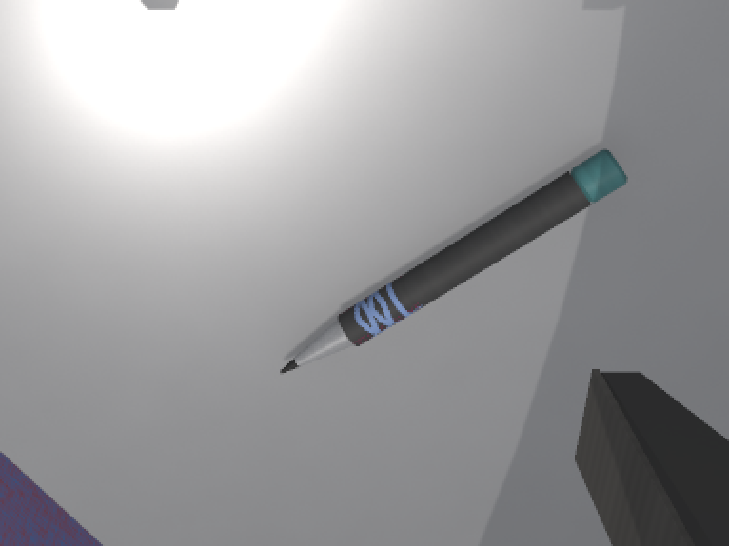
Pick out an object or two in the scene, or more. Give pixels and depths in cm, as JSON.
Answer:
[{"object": "marker", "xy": [469, 255], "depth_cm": 25.6}]

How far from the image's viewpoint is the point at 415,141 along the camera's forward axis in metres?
0.248

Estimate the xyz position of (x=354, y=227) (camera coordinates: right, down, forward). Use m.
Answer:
(-0.003, -0.013, 0.260)

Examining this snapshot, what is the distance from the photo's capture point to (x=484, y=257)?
0.256 meters

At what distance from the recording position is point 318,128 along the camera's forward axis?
0.798 feet

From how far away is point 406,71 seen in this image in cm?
23.7

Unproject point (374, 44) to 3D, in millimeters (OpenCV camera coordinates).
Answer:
(2, -60, 232)

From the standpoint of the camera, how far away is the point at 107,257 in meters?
0.259

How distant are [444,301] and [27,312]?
0.421ft

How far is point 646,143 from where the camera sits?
25.4cm

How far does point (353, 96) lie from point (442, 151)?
3.0 cm

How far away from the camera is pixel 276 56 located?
0.232 meters

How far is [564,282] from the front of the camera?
0.276 metres
